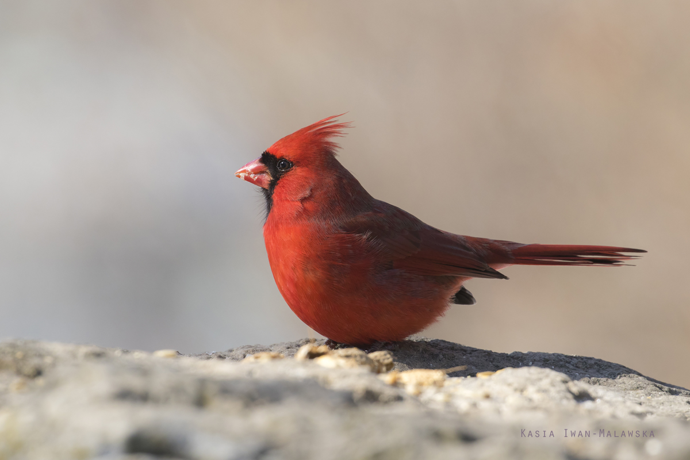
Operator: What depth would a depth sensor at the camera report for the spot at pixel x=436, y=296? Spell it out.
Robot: Seventeen inches.
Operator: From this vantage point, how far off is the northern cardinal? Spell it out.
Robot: Seventeen inches.
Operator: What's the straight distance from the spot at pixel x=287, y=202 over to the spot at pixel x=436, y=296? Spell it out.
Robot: Four inches.
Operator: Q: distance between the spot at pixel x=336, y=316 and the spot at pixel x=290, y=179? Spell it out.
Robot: Three inches.
